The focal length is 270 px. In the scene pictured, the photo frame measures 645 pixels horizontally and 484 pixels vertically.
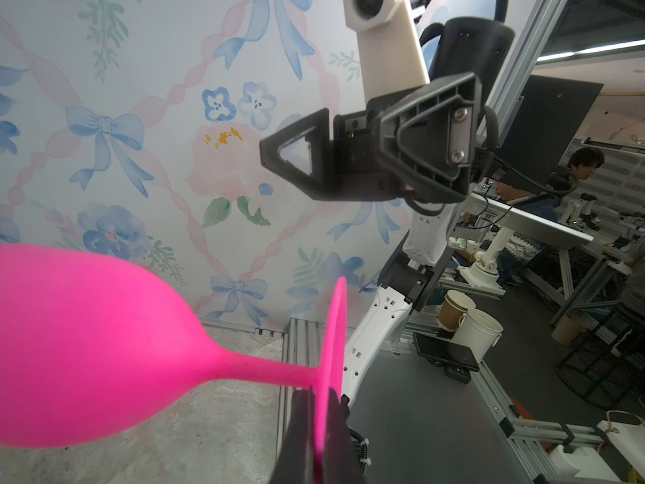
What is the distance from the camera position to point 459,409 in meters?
0.631

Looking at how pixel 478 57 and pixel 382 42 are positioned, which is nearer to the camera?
pixel 382 42

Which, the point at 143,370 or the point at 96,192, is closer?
the point at 143,370

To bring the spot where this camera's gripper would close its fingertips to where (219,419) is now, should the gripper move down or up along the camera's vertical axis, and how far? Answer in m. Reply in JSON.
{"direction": "down", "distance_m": 0.242}

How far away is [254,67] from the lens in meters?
0.482

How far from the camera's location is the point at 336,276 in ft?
2.248

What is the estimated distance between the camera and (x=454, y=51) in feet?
0.744

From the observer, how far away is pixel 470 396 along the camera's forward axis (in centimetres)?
67.1

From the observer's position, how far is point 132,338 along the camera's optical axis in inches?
3.77

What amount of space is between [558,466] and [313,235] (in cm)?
69.9

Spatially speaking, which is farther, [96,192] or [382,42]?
[96,192]

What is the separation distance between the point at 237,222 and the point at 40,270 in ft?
1.694

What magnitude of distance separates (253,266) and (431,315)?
2.031 feet

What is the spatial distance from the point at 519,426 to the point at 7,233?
120.7cm

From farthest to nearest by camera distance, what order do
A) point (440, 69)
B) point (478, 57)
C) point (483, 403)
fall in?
1. point (483, 403)
2. point (440, 69)
3. point (478, 57)

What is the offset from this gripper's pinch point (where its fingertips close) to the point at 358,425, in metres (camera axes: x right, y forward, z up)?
(0.072, 0.435, -0.286)

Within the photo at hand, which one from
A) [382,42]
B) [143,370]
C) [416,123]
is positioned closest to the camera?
[143,370]

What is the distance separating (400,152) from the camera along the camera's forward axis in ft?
0.465

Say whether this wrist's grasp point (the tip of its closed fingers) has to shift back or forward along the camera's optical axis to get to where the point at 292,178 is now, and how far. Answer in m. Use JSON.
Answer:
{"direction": "forward", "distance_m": 0.092}

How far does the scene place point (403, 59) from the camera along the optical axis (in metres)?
0.186

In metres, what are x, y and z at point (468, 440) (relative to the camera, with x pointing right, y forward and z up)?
(0.305, 0.569, -0.390)

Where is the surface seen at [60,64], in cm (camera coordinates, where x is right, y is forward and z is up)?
(-45.8, 46.7, 29.0)

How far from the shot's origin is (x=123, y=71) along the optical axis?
47.7cm

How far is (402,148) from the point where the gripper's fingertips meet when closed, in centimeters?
11.2

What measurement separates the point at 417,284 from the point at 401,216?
21.3cm

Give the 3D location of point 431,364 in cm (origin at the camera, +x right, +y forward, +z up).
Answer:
(29.1, 72.6, -30.8)

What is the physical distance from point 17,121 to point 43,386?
26.85 inches
